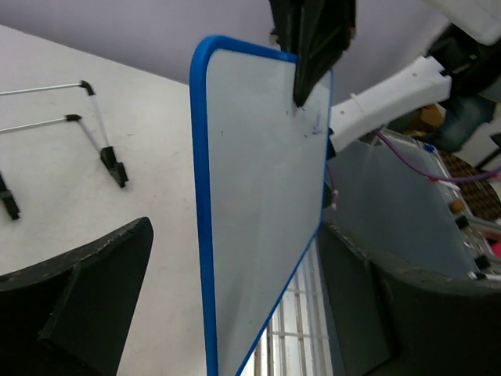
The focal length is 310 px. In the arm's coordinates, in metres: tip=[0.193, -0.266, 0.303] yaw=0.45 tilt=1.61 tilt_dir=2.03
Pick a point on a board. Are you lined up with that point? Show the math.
Board: pixel (262, 196)
Spot straight below the gripper: (222, 245)
Gap right in the picture: about 0.029 m
Gap up in the picture: about 0.051 m
Picture right, in the arm's axes = (cos(yaw), sin(yaw)) = (cos(0.45), sin(0.45)) = (0.900, 0.435)
Picture up, in the arm's axes = (-sin(yaw), cos(yaw)) = (-0.435, 0.900)
Move = gap right * picture right + gap up * picture up = 0.029 * (0.900, 0.435) + 0.051 * (-0.435, 0.900) = (0.004, 0.059) m
Target = tip + move = (0.193, -0.266) + (0.004, 0.059) = (0.197, -0.207) m
Length of the move = sqrt(0.004^2 + 0.059^2) = 0.059 m
Lined up (within 0.02 m)? 0.059 >= 0.02, so no
